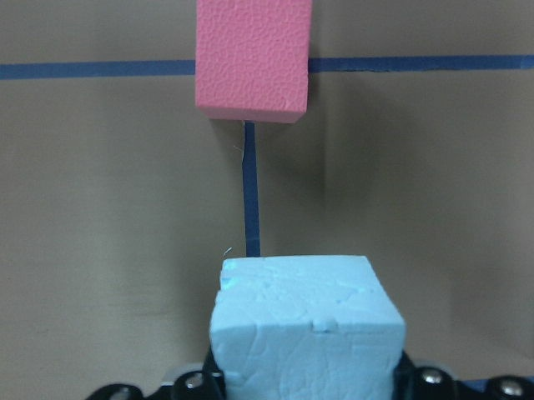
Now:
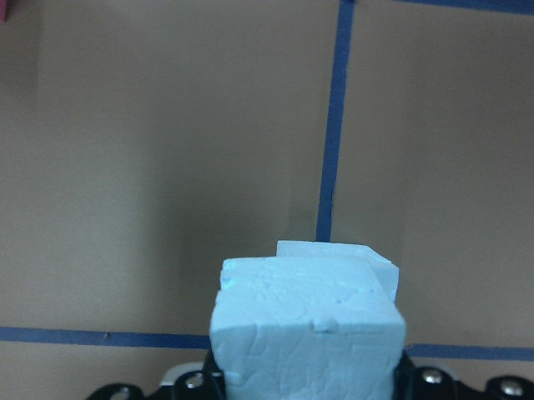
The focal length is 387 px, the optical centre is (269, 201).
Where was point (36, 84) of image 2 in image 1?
[324, 175]
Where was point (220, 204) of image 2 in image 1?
[487, 263]
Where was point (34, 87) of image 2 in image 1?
[322, 178]
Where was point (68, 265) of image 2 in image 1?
hidden
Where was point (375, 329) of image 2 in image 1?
moved
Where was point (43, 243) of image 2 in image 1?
hidden
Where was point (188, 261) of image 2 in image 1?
[460, 316]
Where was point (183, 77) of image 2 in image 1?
[452, 154]
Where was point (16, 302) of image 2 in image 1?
hidden
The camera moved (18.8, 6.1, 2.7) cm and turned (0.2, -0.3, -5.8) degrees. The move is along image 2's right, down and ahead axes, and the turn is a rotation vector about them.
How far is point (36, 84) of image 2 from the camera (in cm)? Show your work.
In image 1: (324, 175)
Lens distortion: small
Without the rotation = (324, 175) rotated by (-0.2, 0.3, 5.8) degrees = (328, 182)
Shift in x = 328 − 36 = 292 px
Pixels from centre = 328 − 269 = 59 px
Depth = (focal length × move right − pixels from centre × move ahead) ÷ shift = (387 × 18.8 − 59 × 2.7) ÷ 292 = (7275.6 − 159.3) ÷ 292 = 7116.3 ÷ 292 = 24.4 cm
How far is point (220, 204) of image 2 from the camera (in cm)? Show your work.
In image 1: (487, 263)
Lens distortion: small
Without the rotation = (487, 263) rotated by (-0.2, 0.3, 5.8) degrees = (482, 286)
Shift in x = 482 − 220 = 262 px
Pixels from centre = 482 − 269 = 213 px
Depth = (focal length × move right − pixels from centre × move ahead) ÷ shift = (387 × 18.8 − 213 × 2.7) ÷ 262 = (7275.6 − 575.1) ÷ 262 = 6700.5 ÷ 262 = 25.6 cm
